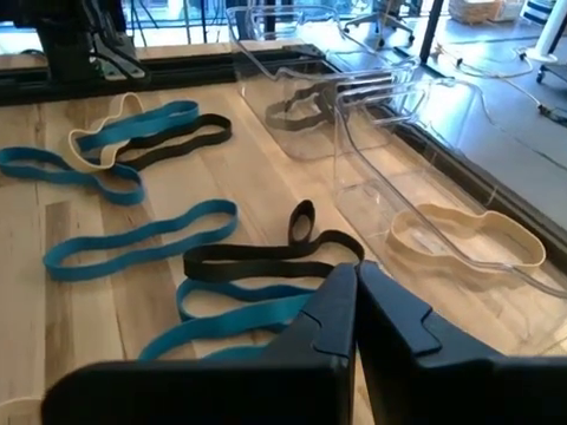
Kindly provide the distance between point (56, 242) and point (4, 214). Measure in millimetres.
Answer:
67 millimetres.
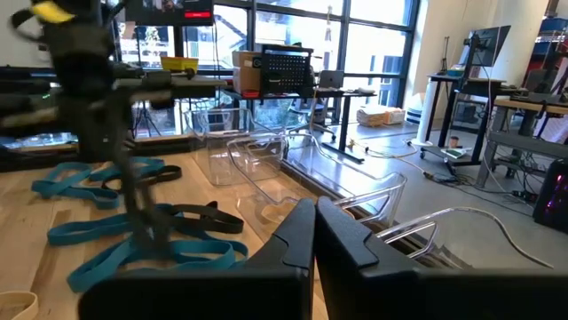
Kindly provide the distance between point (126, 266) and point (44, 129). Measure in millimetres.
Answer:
178 millimetres.
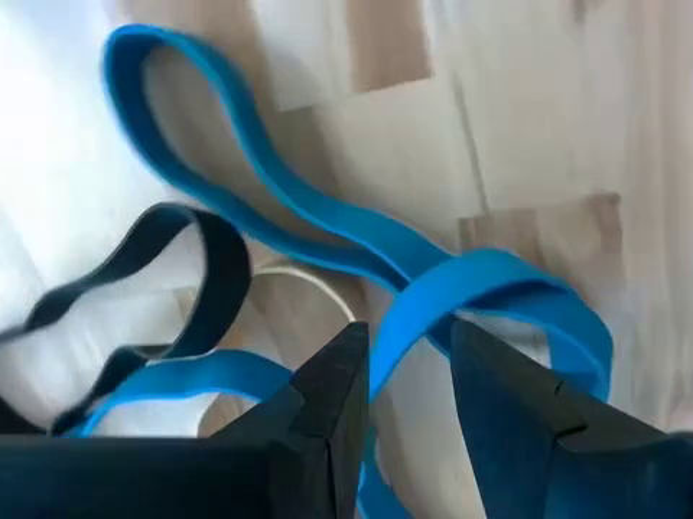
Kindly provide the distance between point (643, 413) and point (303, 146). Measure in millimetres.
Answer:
133 millimetres.
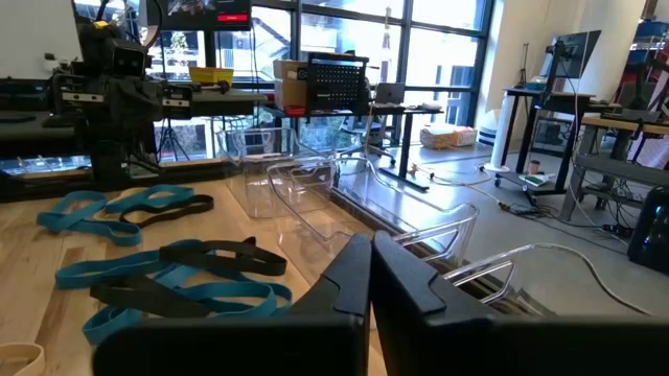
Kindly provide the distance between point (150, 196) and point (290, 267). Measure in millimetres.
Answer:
334 millimetres.
